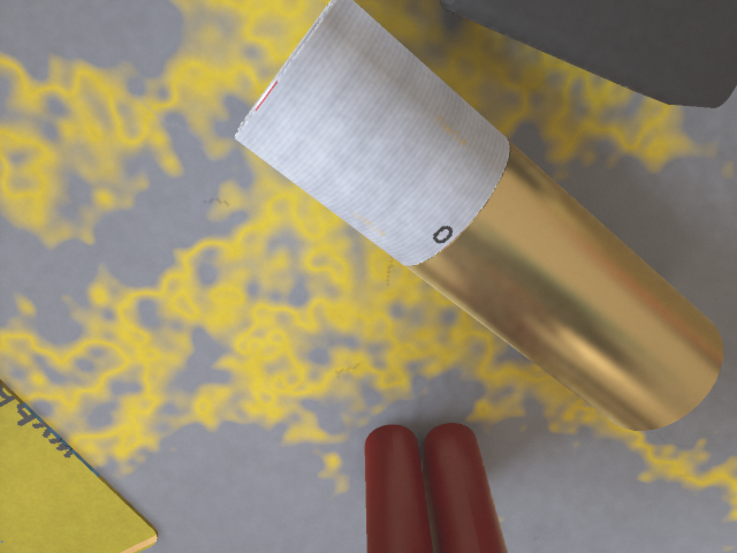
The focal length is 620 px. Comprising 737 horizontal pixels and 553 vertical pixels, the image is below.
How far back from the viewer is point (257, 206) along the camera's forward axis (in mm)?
92

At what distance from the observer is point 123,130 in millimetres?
86

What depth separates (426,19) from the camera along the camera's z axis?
0.267ft

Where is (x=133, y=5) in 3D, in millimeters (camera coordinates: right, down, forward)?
(-30, -35, 79)

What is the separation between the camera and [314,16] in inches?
3.18

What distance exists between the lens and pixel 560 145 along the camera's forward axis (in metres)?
0.090

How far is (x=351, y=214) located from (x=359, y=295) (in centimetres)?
2.7

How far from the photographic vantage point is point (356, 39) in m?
0.066

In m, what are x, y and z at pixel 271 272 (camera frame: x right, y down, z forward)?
(-0.015, -0.001, 0.096)

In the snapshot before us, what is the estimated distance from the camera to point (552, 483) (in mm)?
118

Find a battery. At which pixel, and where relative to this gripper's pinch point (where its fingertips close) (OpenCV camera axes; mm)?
(479,221), offset (3, -40, -42)

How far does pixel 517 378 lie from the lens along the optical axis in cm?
10.7
